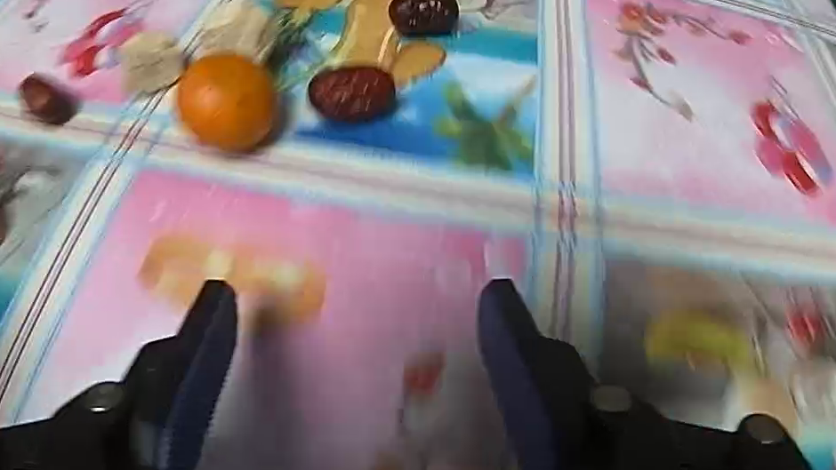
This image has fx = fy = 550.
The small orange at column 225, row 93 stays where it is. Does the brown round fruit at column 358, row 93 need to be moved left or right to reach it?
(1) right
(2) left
(2) left
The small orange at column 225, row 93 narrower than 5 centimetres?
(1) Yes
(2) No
(1) Yes
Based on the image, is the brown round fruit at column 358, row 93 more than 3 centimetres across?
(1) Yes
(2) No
(2) No
